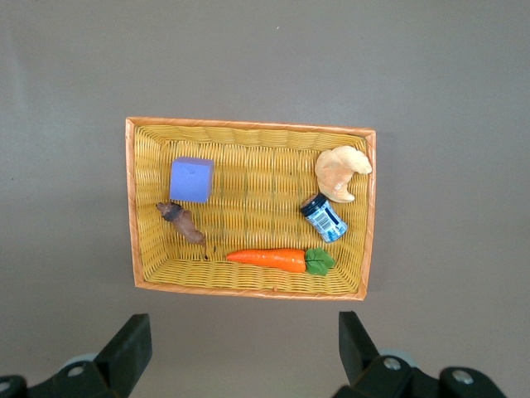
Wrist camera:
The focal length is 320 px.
> Is the gripper lined up with the basket at pixel (263, 172) to within 3 centimetres? (yes/no)
No
> how far forward must the claw go to be level with the small blue-white can at pixel (317, 211)
38.1 centimetres from the fingertips.
> How far laterally do the gripper fingers have to travel to be aligned with the small blue-white can at pixel (317, 211)?
It's 10.0 centimetres to the right.
